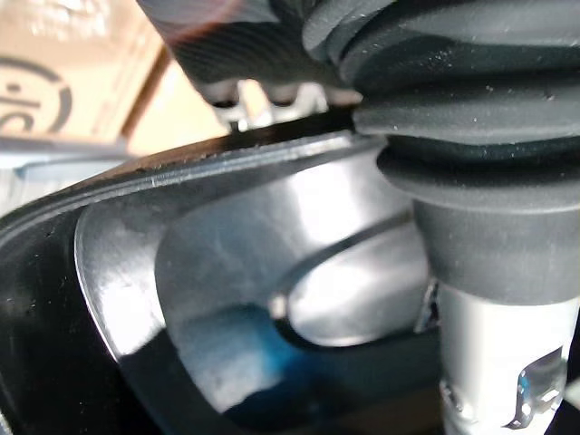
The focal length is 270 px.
**I'd like to know which is nearer the camera: the spot at pixel (60, 75) or the spot at pixel (168, 103).**
spot at pixel (60, 75)

**How far back from the lens is the spot at pixel (537, 337) (mm)? A rough figure will do. Number only.**
65

**Relative to the spot at pixel (514, 134), how far back does the spot at pixel (528, 367) sit (mm)? A rough figure will do. Number only.**
23

**Based on this photo, what's the distance between the spot at pixel (514, 134) and the spot at pixel (168, 103) (mm)? A rough figure will do. Number only.**
369

**Tell me which of the spot at pixel (492, 282) and the spot at pixel (539, 48) is more distant from the lens.**
spot at pixel (492, 282)

**Distance from the spot at pixel (528, 367) to the spot at pixel (60, 75) (mm)? A rough figure will do. Number only.**
361

**What distance separates the spot at pixel (537, 337) from the spot at pixel (539, 48) (mm)? A rough figure will do. Number only.**
61

